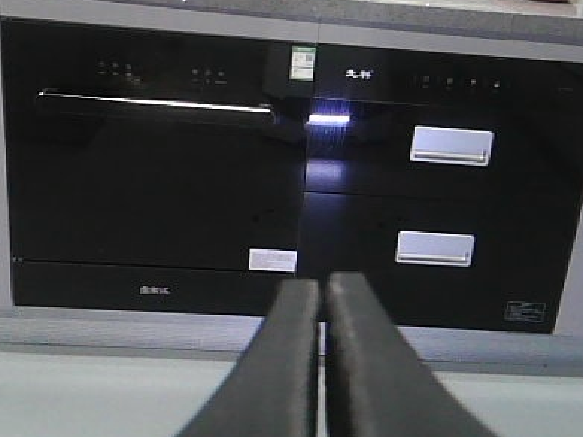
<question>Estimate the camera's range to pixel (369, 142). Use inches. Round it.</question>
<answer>58</answer>
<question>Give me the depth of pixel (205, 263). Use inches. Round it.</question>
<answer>62</answer>
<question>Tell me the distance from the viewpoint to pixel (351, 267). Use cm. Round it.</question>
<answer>159</answer>
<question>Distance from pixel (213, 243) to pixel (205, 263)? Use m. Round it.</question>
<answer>0.05</answer>
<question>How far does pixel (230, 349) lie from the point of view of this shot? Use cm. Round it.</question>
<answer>168</answer>
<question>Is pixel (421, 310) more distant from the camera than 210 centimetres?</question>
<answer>nope</answer>
